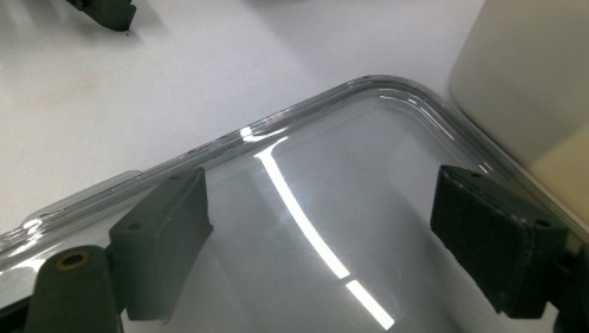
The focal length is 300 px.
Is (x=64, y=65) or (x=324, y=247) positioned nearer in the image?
(x=324, y=247)

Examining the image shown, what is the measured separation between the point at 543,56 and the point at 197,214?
0.368ft

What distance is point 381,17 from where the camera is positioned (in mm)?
167

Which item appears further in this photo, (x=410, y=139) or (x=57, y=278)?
(x=410, y=139)

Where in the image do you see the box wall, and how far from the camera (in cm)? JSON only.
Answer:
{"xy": [516, 83], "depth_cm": 10.2}

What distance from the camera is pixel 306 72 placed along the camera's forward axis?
14.6 cm

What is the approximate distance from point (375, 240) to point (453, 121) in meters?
0.063

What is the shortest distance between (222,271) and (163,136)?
0.064 metres

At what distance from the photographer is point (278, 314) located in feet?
0.305

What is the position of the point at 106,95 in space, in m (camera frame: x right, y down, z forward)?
(-0.088, -0.033, 0.140)

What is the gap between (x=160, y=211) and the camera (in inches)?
2.57

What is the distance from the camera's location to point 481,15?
0.109 meters

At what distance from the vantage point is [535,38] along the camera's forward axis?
0.090m

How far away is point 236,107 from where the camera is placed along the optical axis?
0.444 ft

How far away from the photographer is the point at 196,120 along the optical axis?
132 millimetres

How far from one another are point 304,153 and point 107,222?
0.076m

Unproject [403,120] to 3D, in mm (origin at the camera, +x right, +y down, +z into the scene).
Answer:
(47, -20, 130)

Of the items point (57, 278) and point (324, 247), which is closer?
point (57, 278)
